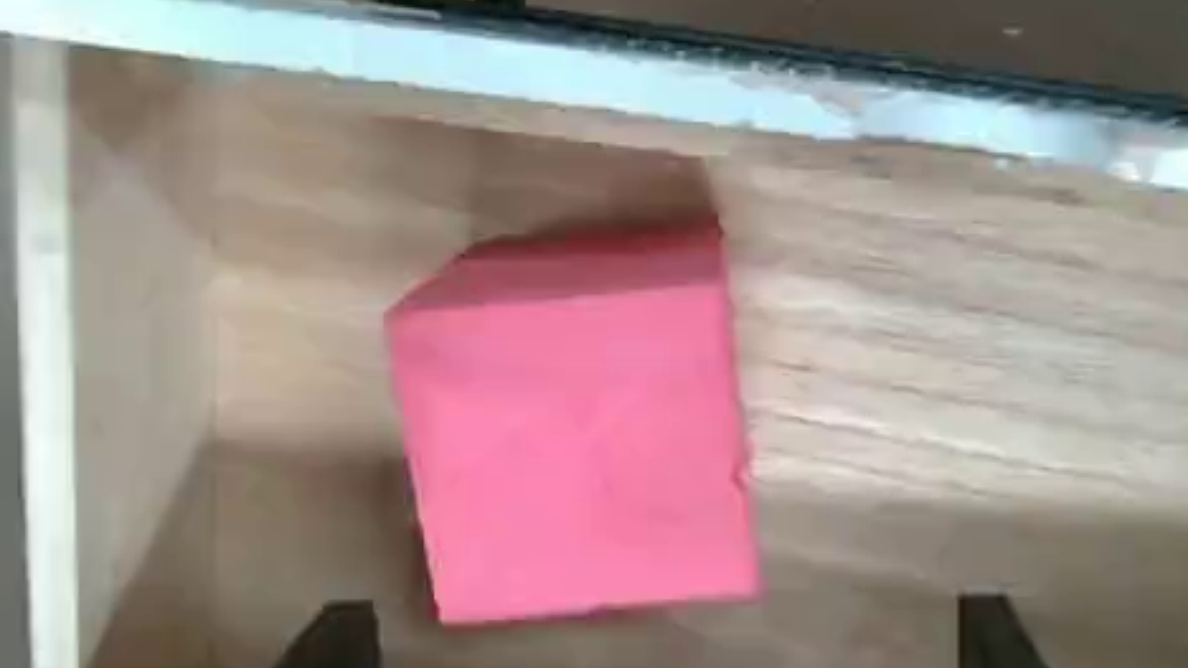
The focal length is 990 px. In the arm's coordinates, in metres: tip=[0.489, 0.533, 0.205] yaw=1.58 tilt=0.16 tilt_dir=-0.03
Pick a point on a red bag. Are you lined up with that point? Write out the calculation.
Red bag: pixel (585, 422)
Going straight down, the gripper lands at: (682, 554)
Offset right in the picture ≈ -0.016 m
Offset up in the picture ≈ 0.024 m
Picture right, in the arm's axes = (cos(yaw), sin(yaw)) = (cos(1.58), sin(1.58)) = (-0.009, 1.000)
Picture up, in the arm's axes = (-sin(yaw), cos(yaw)) = (-1.000, -0.009)
Move = offset right × picture right + offset up × picture up = -0.016 × (-0.009, 1.000) + 0.024 × (-1.000, -0.009) = (-0.024, -0.016) m
Target = tip + move = (0.489, 0.533) + (-0.024, -0.016) = (0.465, 0.517) m
Distance to move = √((-0.024)² + (-0.016)²) = 0.029 m
Lined up (within 0.02 m)? 0.029 ≥ 0.02, so no
